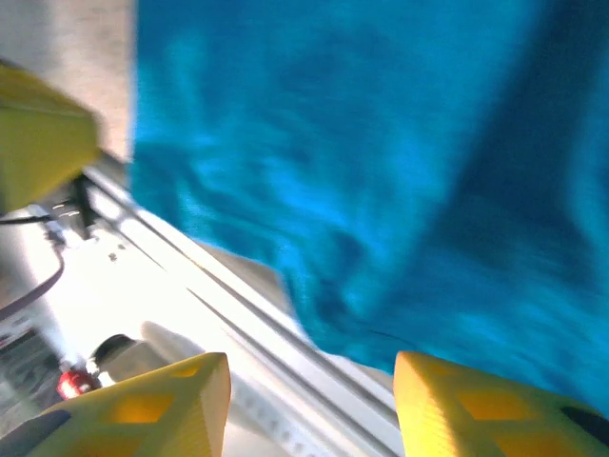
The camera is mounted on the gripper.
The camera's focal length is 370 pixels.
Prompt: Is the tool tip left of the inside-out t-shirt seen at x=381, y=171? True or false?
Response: True

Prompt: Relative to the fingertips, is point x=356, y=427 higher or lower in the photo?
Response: Lower

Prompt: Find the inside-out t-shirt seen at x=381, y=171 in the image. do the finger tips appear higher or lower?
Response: Lower

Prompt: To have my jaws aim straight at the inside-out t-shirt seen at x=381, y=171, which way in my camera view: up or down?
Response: Up

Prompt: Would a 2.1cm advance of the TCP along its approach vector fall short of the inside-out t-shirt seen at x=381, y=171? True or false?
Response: True

